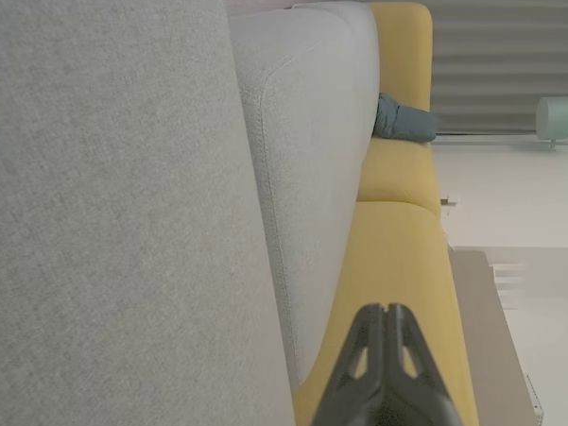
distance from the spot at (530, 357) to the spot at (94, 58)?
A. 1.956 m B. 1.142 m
A.

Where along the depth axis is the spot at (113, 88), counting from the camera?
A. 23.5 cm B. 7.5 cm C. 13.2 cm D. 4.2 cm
A.

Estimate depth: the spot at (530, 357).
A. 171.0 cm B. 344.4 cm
A.

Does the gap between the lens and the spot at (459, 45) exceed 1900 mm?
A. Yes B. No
A.

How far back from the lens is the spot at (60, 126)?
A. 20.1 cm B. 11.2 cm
A.

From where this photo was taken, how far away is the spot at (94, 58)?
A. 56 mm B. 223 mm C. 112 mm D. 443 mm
B.

